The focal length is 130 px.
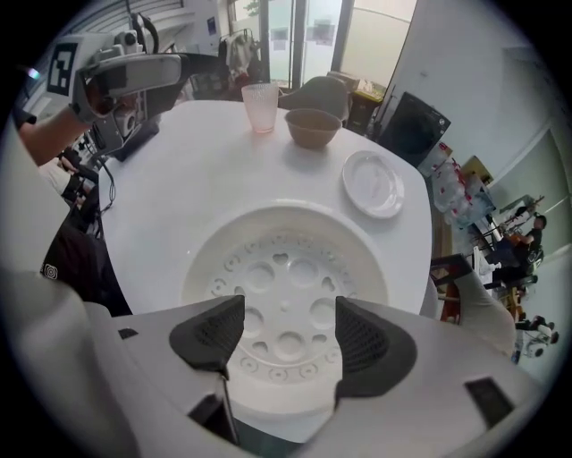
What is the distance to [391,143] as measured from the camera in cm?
143.7

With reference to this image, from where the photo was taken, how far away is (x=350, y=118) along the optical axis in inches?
77.88

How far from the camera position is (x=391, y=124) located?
123.7cm
